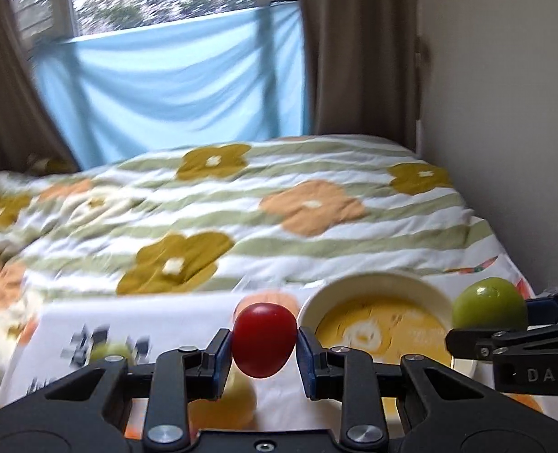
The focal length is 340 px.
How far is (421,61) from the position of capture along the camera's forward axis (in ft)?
4.025

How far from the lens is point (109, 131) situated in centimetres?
146.5

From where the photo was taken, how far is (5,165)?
4.297 feet

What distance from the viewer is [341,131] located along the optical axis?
1.473 m

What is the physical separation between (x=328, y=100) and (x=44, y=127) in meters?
1.334

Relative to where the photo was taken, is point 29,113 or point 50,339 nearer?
point 50,339

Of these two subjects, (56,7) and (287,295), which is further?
(56,7)

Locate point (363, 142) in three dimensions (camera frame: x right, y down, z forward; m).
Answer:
(0.336, -0.338, 1.290)

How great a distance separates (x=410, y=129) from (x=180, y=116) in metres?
1.051

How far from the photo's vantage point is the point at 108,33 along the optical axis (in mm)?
1220

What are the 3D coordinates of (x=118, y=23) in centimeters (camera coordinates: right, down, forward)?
(-71.0, -95.0, 121.5)

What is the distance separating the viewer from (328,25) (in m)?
1.186

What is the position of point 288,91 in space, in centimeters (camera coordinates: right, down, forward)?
(4.7, -64.0, 151.4)

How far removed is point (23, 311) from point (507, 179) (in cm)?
141.7

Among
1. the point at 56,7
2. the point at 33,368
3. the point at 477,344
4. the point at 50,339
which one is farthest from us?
the point at 56,7

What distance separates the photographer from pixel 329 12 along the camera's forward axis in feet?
3.769

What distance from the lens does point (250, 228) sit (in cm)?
84.9

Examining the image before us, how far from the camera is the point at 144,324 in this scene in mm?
383

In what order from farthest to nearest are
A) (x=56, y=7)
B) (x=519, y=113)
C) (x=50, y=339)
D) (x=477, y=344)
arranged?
(x=56, y=7), (x=519, y=113), (x=50, y=339), (x=477, y=344)

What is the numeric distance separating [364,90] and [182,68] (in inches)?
32.10

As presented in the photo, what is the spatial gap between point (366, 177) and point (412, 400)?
1023 mm

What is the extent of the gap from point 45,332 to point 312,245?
1.937ft

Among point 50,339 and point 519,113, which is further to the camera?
point 519,113
